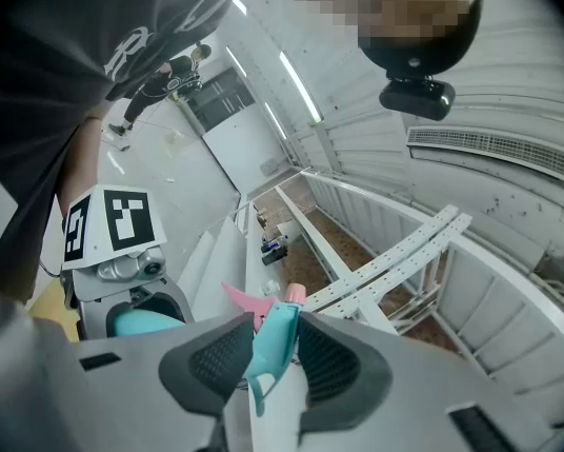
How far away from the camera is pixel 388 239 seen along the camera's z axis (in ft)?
3.09

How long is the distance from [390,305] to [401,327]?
0.22 metres

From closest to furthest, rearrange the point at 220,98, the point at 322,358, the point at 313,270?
the point at 322,358 < the point at 313,270 < the point at 220,98

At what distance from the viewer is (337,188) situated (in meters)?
1.32

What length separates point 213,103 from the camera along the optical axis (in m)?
4.98

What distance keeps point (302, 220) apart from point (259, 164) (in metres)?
5.78

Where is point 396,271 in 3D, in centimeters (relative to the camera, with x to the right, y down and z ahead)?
(39.1, 14.9, 46.7)

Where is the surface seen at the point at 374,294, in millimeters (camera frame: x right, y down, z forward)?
(300, 217, 450)

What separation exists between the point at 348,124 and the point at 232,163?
4.98m

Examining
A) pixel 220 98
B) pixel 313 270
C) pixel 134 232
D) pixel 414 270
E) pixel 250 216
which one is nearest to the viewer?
pixel 134 232

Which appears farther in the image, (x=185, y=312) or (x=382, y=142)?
(x=382, y=142)

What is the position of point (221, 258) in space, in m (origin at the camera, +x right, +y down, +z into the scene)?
(-0.579, 0.310, 1.439)

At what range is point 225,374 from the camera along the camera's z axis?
67 millimetres

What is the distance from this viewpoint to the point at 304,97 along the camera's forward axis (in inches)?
80.73

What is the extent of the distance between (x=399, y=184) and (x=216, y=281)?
2.47 m

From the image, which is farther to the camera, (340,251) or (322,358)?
(340,251)

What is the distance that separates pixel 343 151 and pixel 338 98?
1.02m

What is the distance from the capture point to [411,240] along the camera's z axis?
0.51m

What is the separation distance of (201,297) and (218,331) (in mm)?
1128

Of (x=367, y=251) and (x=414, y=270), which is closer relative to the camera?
(x=414, y=270)

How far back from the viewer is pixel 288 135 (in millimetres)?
4672

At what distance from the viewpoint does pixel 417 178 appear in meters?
1.20

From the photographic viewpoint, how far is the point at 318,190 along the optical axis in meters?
2.00
